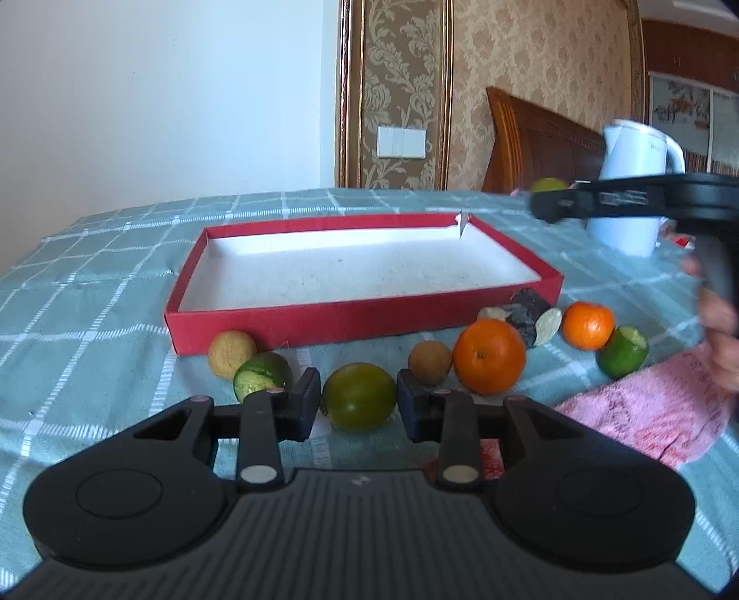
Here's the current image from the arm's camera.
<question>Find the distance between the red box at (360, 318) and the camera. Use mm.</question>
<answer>219 mm.</answer>
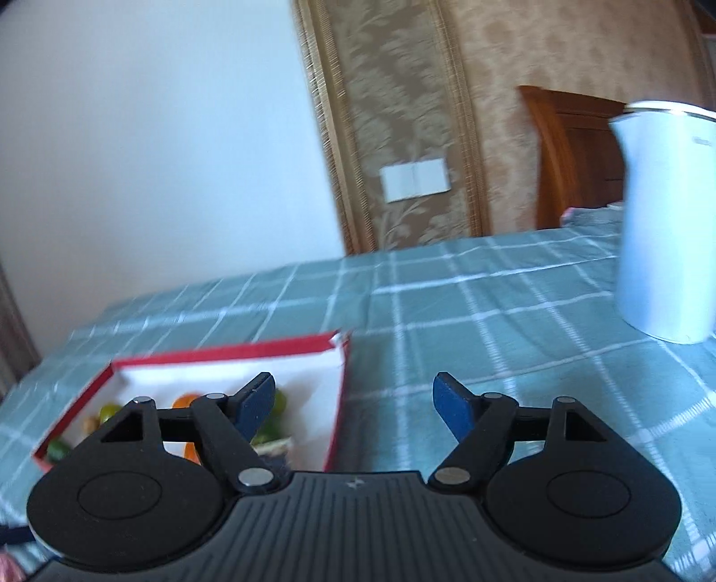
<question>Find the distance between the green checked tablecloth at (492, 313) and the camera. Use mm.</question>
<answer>344 mm.</answer>
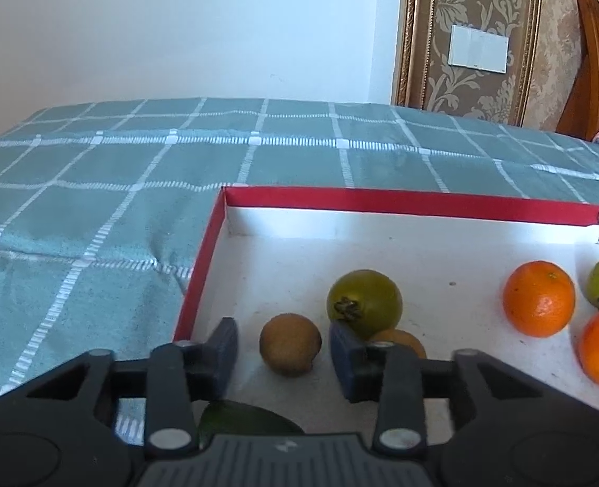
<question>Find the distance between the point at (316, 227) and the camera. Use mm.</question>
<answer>247 mm.</answer>
